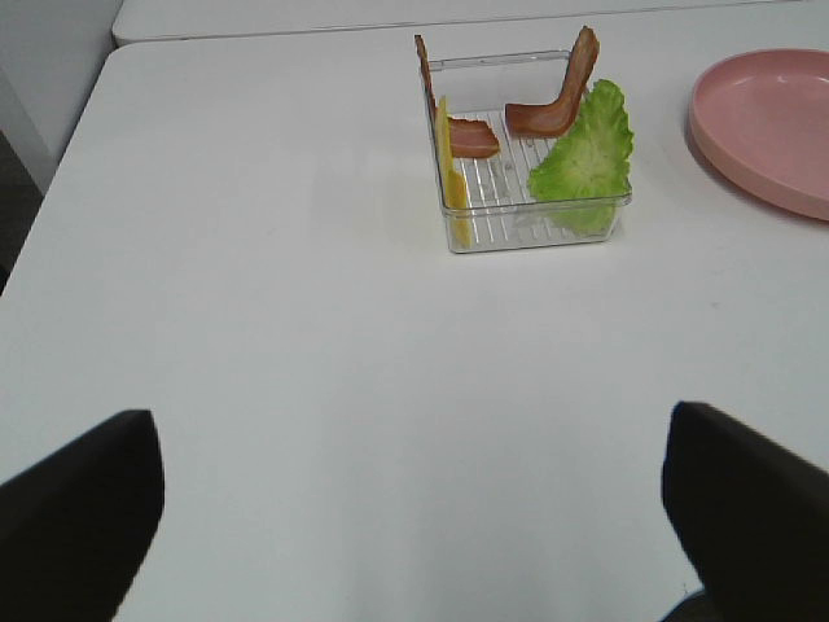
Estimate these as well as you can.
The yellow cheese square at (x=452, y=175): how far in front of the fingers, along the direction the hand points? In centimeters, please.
About 36.0 cm, forward only.
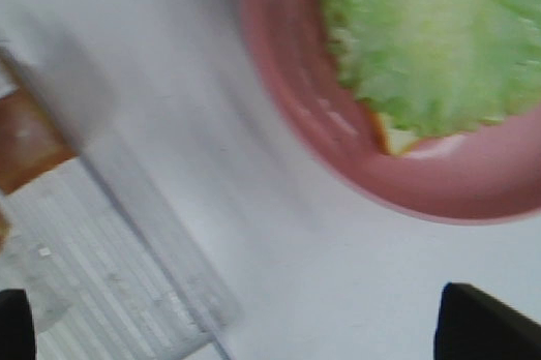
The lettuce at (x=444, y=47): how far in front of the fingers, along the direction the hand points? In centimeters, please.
About 14.7 cm, forward only.
